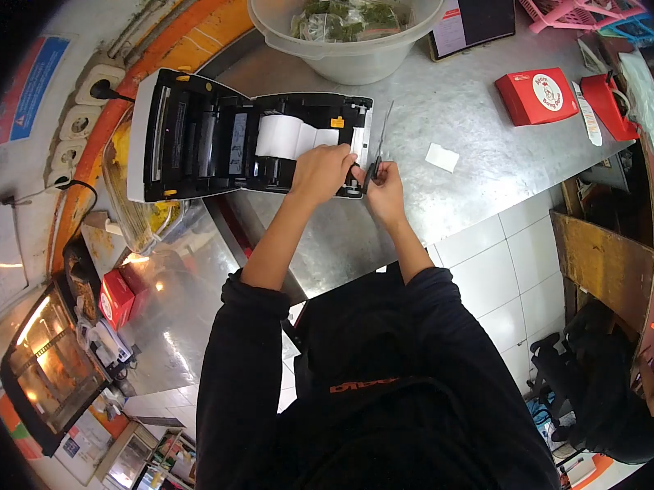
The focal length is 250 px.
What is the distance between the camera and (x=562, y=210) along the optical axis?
87.0 centimetres

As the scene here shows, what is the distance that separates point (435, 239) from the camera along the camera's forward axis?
0.47 m

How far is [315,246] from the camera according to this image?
1.662 ft

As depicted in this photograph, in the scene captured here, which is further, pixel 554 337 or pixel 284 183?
pixel 554 337

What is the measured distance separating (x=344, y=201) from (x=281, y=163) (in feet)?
0.51

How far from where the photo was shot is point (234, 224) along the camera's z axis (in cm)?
51.9

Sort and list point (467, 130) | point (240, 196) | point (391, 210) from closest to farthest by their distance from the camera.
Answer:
point (391, 210), point (467, 130), point (240, 196)

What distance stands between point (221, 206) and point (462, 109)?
538 mm

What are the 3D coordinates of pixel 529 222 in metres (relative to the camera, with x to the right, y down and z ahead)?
(1.089, -0.144, 1.038)

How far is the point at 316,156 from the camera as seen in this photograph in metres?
0.33

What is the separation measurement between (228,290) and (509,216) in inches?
52.47

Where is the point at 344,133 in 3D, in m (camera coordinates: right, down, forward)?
(0.024, -0.178, 0.371)

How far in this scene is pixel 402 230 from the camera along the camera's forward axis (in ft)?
1.18

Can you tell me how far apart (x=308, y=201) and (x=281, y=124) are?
0.428 feet

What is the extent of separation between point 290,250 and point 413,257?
17.4cm

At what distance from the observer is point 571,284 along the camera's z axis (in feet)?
3.11

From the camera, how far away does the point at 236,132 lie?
1.318 feet

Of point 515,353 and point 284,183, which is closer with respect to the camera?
point 284,183

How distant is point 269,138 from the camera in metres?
0.34

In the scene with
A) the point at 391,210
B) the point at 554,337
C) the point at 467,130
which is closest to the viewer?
the point at 391,210

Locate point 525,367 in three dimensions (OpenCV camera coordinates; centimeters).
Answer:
(148.6, 92.5, 128.7)

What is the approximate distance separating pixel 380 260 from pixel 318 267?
4.92 inches
